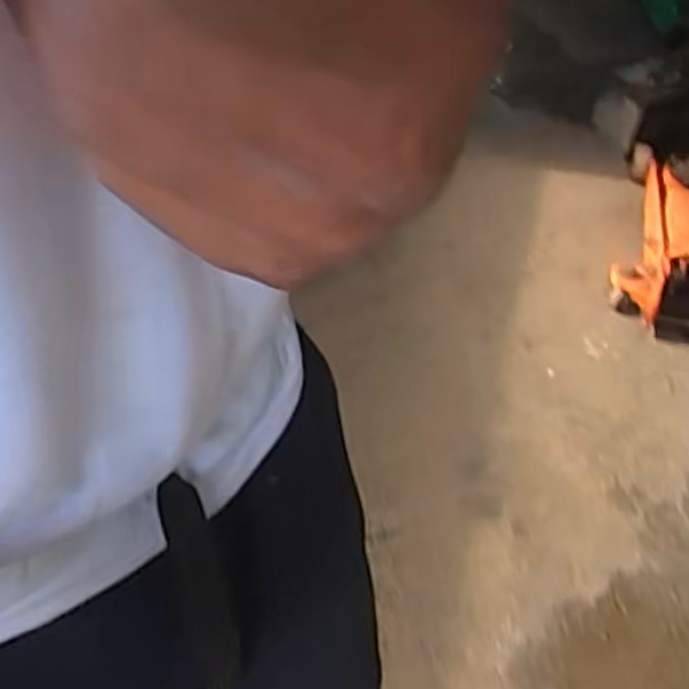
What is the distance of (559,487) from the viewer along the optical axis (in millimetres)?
1468

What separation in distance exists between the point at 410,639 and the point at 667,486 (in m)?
0.53

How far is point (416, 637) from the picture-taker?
1289 millimetres

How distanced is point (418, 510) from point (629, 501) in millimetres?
373

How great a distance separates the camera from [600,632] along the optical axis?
4.270 ft

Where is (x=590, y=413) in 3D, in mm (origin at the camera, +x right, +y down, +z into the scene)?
(477, 129, 1548)

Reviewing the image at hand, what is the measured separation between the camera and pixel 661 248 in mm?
1664

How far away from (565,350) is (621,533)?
415 mm

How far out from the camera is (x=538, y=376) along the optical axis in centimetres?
162.5

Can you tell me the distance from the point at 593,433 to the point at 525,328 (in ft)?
0.92

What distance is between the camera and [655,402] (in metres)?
1.57

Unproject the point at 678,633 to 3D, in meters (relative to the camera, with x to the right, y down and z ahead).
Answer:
(0.535, 0.457, 1.303)

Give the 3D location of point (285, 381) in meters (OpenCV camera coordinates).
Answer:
(-0.036, 0.022, 0.525)

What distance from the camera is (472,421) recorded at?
1561 mm

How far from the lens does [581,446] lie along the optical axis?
1.51 metres

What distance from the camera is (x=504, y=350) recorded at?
1.67 m

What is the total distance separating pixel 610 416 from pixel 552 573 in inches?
13.27
